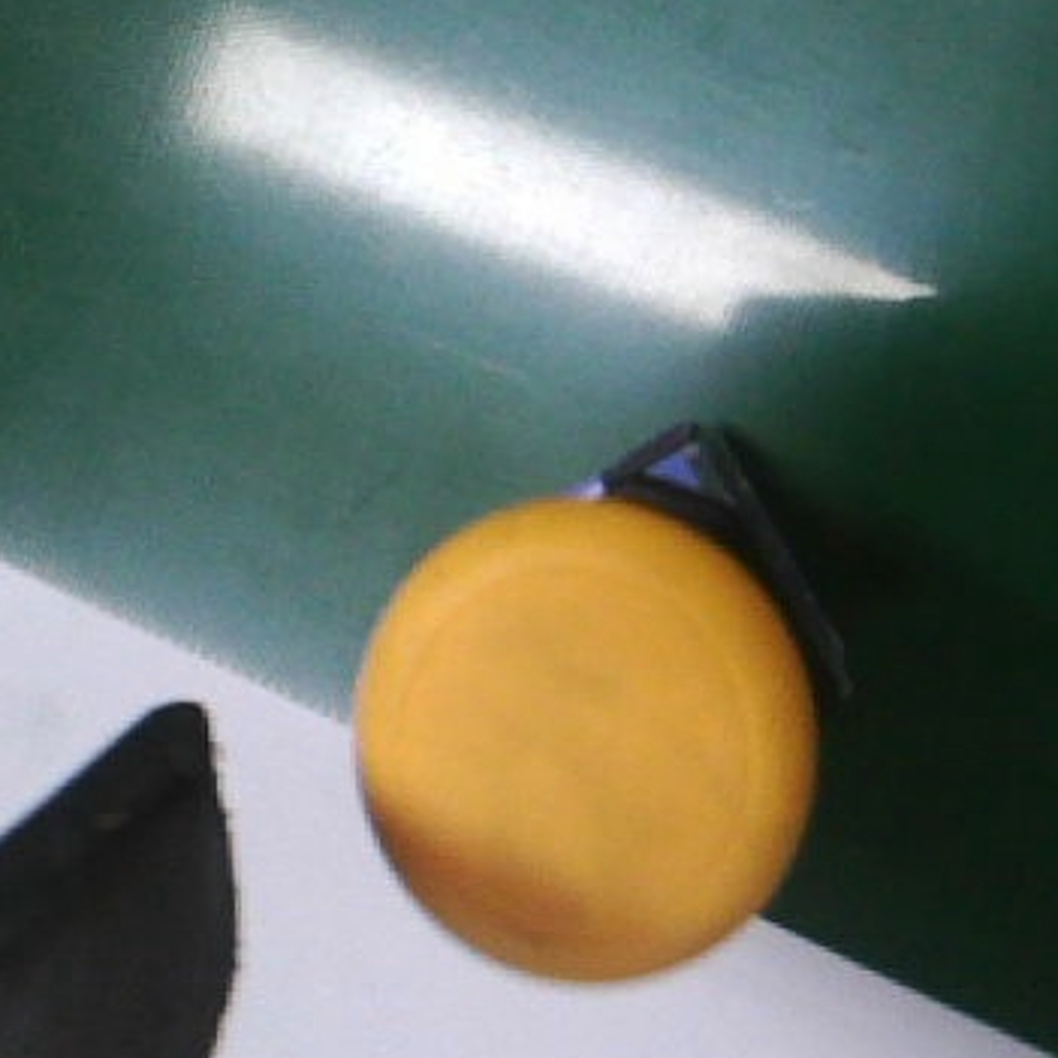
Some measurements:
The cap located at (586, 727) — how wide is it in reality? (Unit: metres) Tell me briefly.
Approximately 0.035 m.

